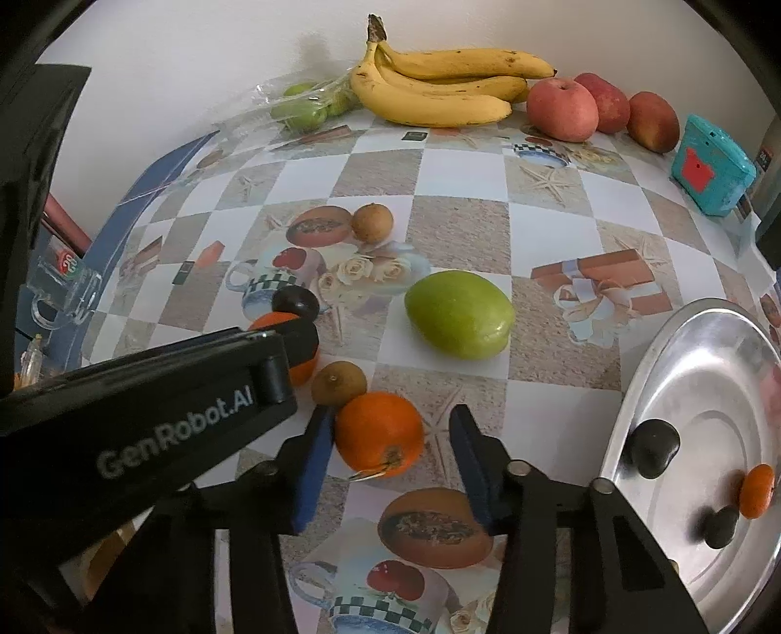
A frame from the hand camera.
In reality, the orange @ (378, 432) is 3.5 cm wide.
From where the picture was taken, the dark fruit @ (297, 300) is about 15.5 cm away.
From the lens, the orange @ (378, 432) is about 10.7 cm away.
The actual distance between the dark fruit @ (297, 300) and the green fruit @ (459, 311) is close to 8.6 cm.
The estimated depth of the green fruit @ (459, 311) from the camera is 12.0 cm.
